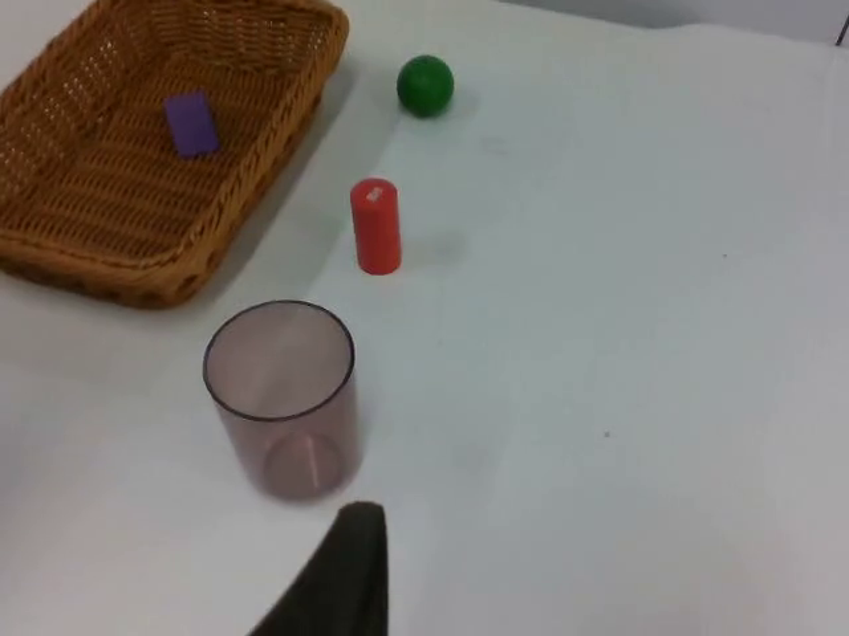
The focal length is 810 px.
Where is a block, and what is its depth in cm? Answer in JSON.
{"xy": [194, 125], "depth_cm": 58.0}
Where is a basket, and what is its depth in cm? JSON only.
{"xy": [106, 198], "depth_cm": 56.8}
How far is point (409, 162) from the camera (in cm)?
60.3
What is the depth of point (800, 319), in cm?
50.8
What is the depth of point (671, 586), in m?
0.399
